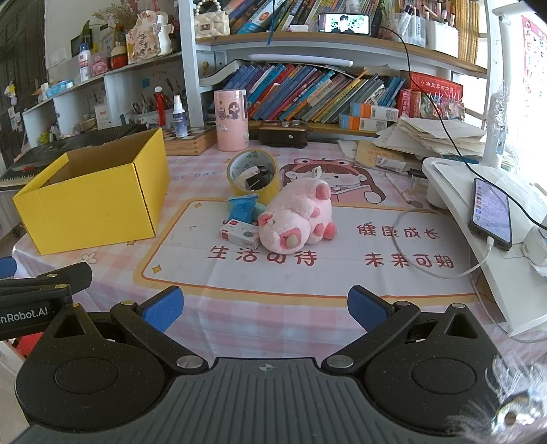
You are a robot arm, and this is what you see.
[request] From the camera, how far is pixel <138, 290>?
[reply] Roughly 10.6 in.
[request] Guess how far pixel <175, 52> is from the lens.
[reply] Roughly 26.2 in.
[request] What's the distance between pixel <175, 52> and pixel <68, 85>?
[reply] I'd say 24.4 in.
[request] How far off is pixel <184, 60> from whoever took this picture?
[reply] Its depth is about 24.3 in.
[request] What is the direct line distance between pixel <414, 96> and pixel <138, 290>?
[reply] I get 34.9 in.
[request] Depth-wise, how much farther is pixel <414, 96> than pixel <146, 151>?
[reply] It's 11.5 in deeper.
